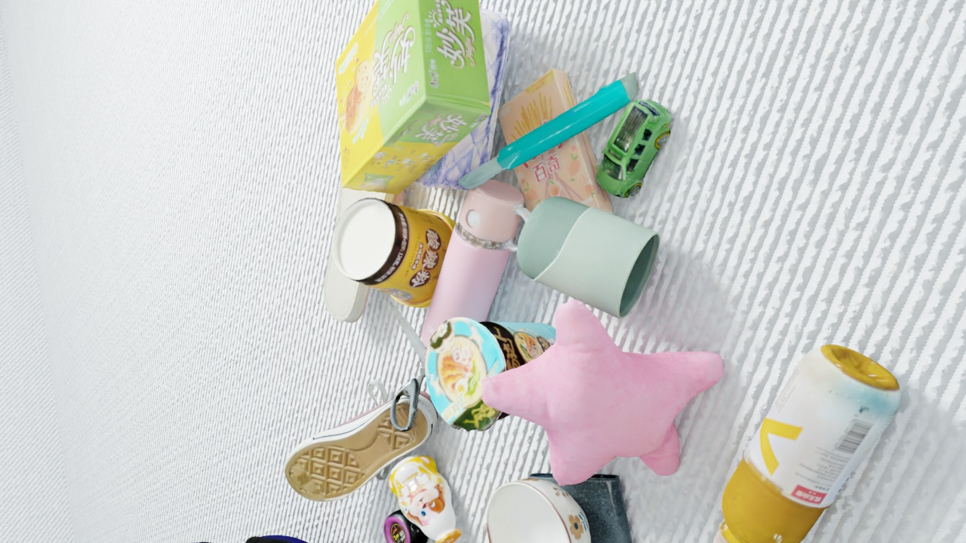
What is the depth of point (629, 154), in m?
0.608
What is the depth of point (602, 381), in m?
0.561
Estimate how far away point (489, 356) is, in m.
0.632
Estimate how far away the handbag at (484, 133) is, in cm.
75.4
